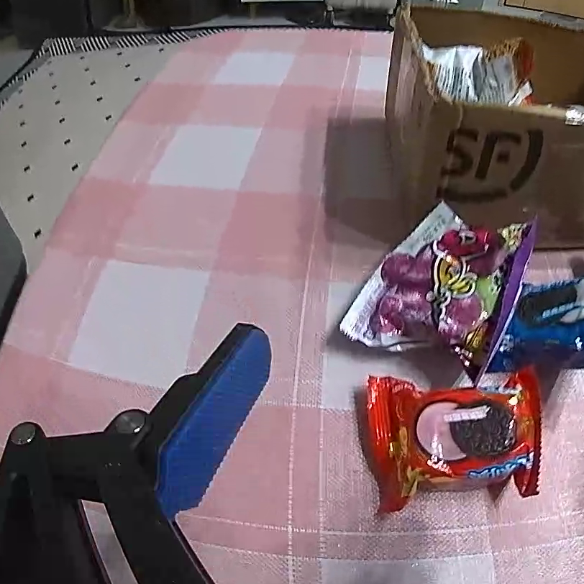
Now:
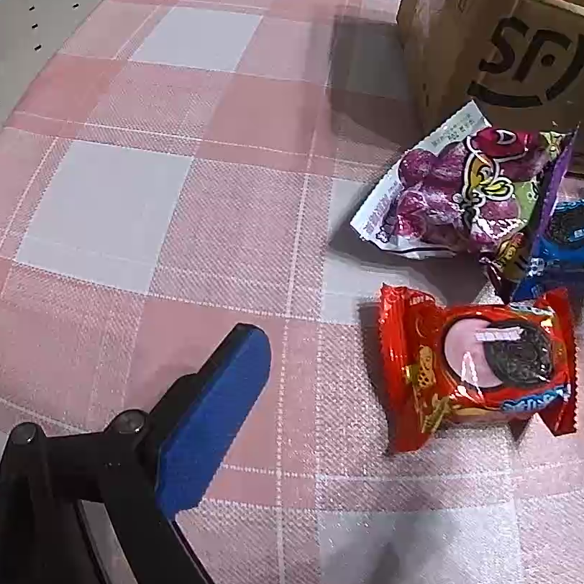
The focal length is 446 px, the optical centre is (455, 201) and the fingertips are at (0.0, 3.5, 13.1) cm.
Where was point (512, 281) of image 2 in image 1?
[480, 365]
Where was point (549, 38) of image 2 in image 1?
[501, 138]
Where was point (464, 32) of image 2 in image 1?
[422, 146]
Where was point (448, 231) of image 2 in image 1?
[422, 327]
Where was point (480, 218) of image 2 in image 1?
[445, 315]
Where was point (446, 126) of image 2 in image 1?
[421, 228]
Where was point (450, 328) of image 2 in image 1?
[422, 412]
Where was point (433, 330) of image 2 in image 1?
[409, 413]
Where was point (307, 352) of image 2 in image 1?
[311, 433]
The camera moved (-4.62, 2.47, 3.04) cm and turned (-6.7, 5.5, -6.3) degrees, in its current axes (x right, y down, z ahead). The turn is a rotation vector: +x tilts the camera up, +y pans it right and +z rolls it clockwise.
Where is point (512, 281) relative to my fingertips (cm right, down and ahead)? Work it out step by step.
Match in image 1: (480, 365)
Lens distortion: small
Corrected for the turn = (480, 365) rotated by (6.7, -5.5, 6.3) degrees = (422, 308)
Shift in x = 422 - 512 = -90 px
Pixels from centre = 422 - 455 = -33 px
Depth = (focal length × move right - pixels from centre × move ahead) / shift = (446 × (-4.62) - (-33) × 3.04) / (-90) = (-2060.52 - (-100.32)) / (-90) = -1960.2 / (-90) = 21.8 cm
Right of the camera = (x - centre x) × depth / focal length = (512 - 455) × 21.8 / 446 = 2.8 cm
Down from the camera = (y - centre y) × depth / focal length = (281 - 201) × 21.8 / 446 = 3.9 cm
From the fingertips = (right, down, depth) - fingertips = (2.8, 3.9, 21.8) - (0.0, 3.5, 13.1) = (2.8, 0.4, 8.7) cm
Between the fingers? no
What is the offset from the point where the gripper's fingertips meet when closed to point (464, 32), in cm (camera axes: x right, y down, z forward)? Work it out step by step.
Match in image 1: (422, 146)
Lens distortion: small
Corrected for the turn = (422, 146) rotated by (6.7, -5.5, 6.3) degrees = (387, 85)
Shift in x = 387 - 464 = -77 px
Pixels from centre = 387 - 455 = -68 px
Depth = (focal length × move right - pixels from centre × move ahead) / shift = (446 × (-4.62) - (-68) × 3.04) / (-77) = (-2060.52 - (-206.72)) / (-77) = -1853.8 / (-77) = 24.1 cm
Right of the camera ≈ 0.6 cm
Down from the camera ≈ -9.5 cm
From the fingertips = (right, down, depth) - fingertips = (0.6, -9.5, 24.1) - (0.0, 3.5, 13.1) = (0.6, -13.0, 11.0) cm
Between the fingers? no
